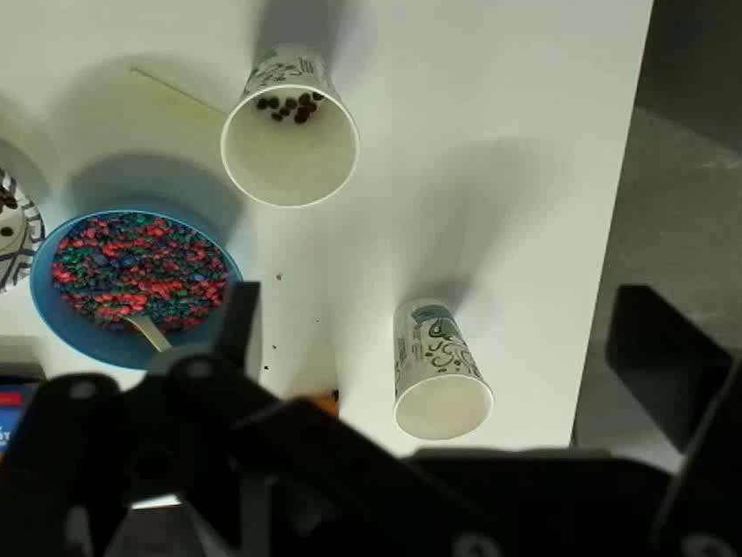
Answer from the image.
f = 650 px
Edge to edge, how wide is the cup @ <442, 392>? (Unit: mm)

71 mm

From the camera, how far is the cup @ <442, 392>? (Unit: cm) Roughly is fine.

56 cm

